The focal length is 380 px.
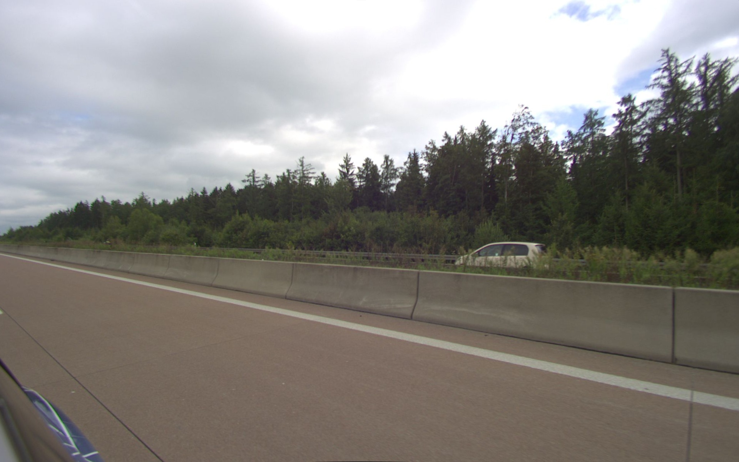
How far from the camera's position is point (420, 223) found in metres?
50.0

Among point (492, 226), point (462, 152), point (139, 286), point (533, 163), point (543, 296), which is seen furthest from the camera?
point (462, 152)

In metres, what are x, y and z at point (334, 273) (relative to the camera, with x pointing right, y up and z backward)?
(-0.62, -0.90, -8.09)

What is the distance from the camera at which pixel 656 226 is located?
108 feet

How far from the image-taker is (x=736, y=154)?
45.5 meters

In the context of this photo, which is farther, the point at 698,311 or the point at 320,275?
the point at 320,275

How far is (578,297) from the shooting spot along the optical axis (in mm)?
5073

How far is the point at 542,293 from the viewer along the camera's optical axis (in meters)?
5.33

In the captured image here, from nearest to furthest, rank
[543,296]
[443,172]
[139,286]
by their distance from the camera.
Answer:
[543,296]
[139,286]
[443,172]

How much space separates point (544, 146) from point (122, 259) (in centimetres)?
6687

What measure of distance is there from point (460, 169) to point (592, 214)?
82.5 feet

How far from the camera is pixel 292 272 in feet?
29.5

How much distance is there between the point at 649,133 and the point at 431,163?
37.2 m

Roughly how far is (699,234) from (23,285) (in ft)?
148

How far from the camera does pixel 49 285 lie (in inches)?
482

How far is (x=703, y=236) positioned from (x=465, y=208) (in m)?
41.1

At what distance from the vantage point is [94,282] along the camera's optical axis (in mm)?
12719

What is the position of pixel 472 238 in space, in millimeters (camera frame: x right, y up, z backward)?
(13283, -1112, -47019)

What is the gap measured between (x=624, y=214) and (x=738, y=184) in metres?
16.9

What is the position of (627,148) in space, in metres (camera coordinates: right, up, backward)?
(38.96, 11.75, -56.78)

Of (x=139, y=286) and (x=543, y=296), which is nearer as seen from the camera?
(x=543, y=296)

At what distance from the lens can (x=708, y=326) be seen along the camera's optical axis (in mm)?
4200

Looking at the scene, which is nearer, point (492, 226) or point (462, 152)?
point (492, 226)
